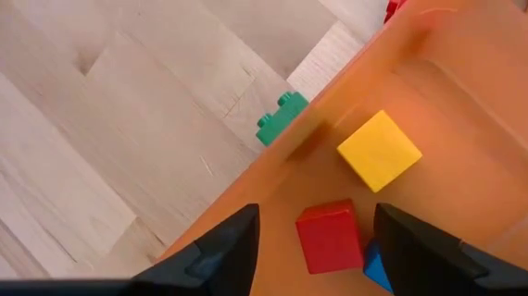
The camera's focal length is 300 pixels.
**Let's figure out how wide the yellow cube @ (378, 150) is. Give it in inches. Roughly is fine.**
1 in

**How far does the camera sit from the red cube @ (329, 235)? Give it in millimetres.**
154 mm

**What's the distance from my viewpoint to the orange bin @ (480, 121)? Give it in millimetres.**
165 mm

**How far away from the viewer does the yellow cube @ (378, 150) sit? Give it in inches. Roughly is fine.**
6 in

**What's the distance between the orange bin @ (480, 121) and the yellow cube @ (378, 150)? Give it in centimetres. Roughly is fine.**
7 cm

